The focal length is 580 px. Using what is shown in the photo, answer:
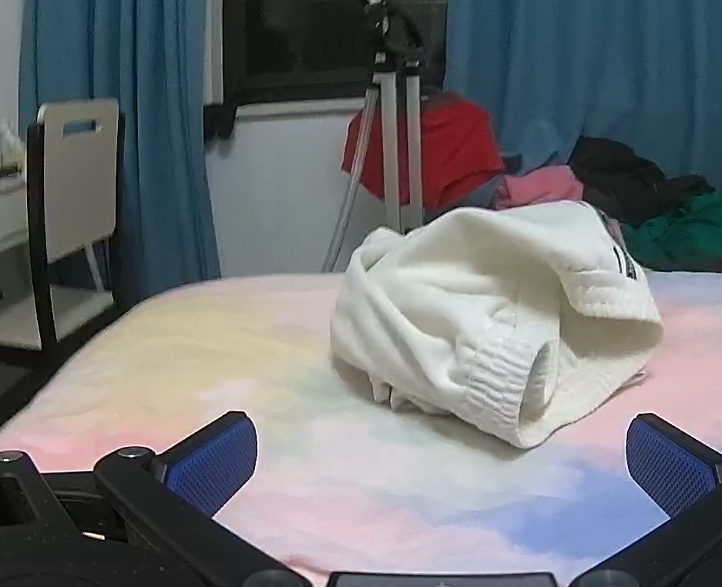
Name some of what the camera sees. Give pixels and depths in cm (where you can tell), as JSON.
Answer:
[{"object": "bedsheet", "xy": [207, 360], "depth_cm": 56.0}, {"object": "chair", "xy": [68, 206], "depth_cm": 124.7}, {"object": "white garment", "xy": [492, 322]}, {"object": "tripod", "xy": [396, 129], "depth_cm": 128.6}]

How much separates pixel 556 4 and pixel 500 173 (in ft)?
2.065

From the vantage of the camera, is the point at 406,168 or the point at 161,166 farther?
the point at 161,166

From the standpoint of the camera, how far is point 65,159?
1193mm

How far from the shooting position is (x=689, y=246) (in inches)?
47.63

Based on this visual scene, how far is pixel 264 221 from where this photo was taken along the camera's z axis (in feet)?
6.360

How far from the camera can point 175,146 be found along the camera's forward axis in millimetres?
1744

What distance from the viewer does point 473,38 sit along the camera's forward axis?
1.571 metres

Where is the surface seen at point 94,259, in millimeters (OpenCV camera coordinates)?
(-908, -107, 1795)

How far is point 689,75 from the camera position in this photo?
1.505 metres

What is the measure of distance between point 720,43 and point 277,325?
169.8 centimetres

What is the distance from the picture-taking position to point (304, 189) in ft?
6.148

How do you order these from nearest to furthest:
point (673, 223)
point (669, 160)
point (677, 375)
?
point (677, 375), point (673, 223), point (669, 160)

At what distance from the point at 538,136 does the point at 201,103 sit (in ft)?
3.466

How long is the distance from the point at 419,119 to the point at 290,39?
70.0 cm

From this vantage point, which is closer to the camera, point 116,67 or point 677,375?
point 677,375

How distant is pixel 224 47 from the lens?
1812mm

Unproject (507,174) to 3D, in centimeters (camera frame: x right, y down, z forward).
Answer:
(41.2, -34.0, 157.4)
